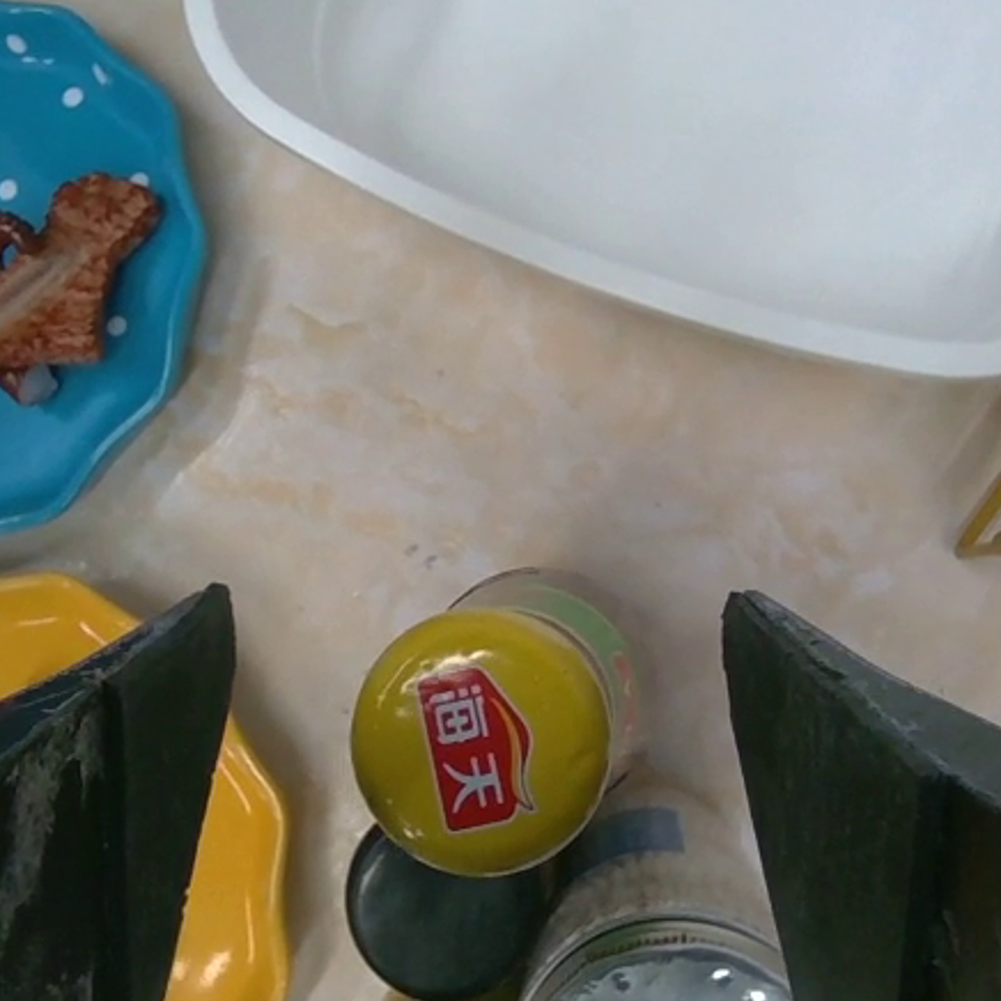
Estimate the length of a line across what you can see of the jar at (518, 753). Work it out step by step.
Actual span ≈ 3.2 cm
Edge pixels: (430, 619), (572, 836)
Span in the image = √((572 - 430)² + (836 - 619)²) = 259 px
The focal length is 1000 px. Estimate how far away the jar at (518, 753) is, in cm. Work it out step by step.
Depth = focal length × actual span / span in the image = 1000 × 3.2 / 259 = 12.4 cm
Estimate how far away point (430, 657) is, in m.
0.12
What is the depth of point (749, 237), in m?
0.32
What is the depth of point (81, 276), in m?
0.32
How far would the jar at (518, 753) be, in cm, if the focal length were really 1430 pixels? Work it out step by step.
Depth = focal length × actual span / span in the image = 1430 × 3.2 / 259 = 17.7 cm
